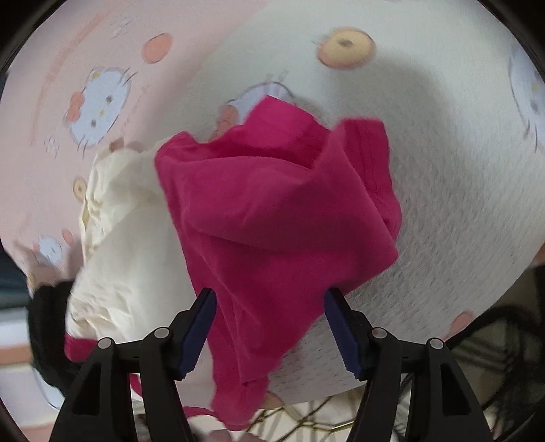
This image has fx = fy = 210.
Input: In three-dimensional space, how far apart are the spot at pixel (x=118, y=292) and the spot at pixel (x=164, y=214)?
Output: 7.0 inches.
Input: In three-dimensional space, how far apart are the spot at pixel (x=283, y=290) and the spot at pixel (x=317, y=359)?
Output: 2.9 inches.
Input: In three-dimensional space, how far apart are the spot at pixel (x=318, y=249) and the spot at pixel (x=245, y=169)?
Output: 2.3 inches.
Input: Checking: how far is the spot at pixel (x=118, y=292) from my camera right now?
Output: 10.0 inches.
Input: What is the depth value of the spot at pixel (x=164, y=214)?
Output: 7.9 inches.
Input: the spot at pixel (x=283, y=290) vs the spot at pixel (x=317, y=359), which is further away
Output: The spot at pixel (x=317, y=359).
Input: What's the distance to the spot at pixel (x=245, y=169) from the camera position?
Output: 4.4 inches.
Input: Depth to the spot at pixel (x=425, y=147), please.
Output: 4.1 inches.
